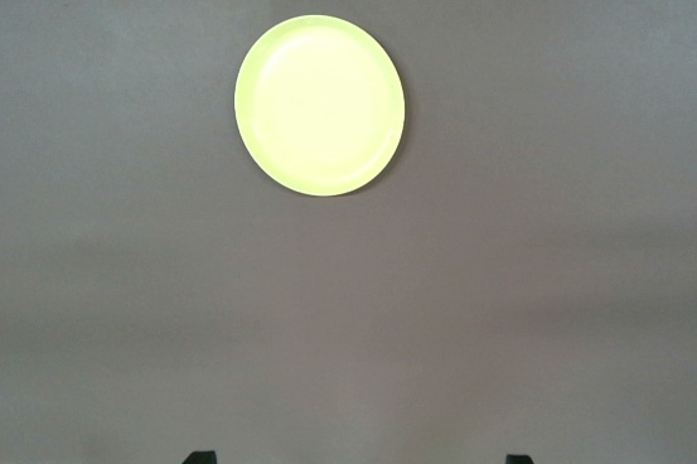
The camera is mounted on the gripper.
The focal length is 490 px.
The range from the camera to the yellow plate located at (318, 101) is 535 mm.
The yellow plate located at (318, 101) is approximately 185 mm in width.
